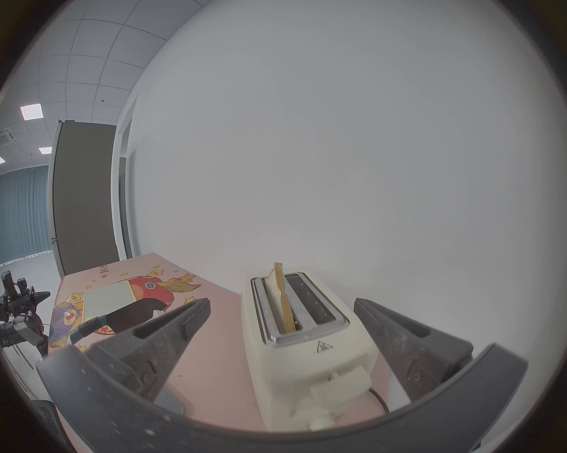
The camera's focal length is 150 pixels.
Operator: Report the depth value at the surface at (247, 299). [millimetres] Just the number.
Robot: 184
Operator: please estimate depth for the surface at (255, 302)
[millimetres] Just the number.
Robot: 179
